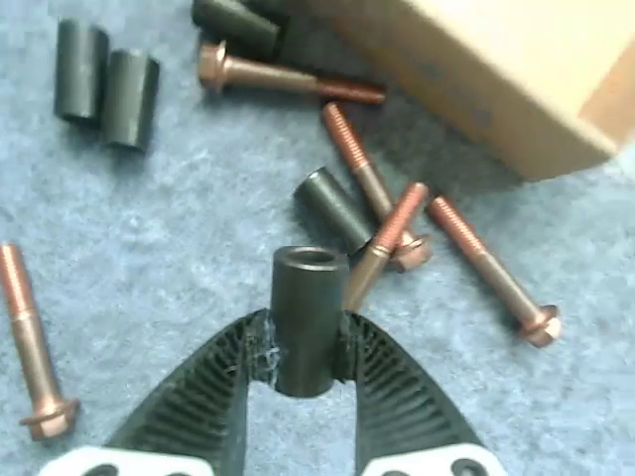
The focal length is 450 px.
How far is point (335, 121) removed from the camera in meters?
0.183

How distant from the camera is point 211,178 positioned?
0.615 feet

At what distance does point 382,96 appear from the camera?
185 millimetres

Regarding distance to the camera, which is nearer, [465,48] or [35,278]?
[465,48]

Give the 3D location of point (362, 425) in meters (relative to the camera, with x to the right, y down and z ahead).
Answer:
(0.007, 0.036, 0.086)

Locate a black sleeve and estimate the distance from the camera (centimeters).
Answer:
[309, 312], 11.1 centimeters

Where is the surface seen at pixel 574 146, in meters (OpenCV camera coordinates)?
(0.080, -0.030, 0.147)

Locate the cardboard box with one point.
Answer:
[496, 80]

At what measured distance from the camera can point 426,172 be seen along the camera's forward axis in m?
0.192

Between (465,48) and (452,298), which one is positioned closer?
(465,48)

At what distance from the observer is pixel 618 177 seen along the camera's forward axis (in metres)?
0.196

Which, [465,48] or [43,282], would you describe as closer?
[465,48]

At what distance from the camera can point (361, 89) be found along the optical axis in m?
0.184

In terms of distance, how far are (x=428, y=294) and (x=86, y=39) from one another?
16.8 cm

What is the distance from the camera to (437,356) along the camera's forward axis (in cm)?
19.1

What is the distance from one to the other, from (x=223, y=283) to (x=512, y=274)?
0.123 m

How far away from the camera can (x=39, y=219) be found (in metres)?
0.183

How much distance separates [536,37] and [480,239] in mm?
91

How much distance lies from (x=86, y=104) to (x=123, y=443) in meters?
0.139
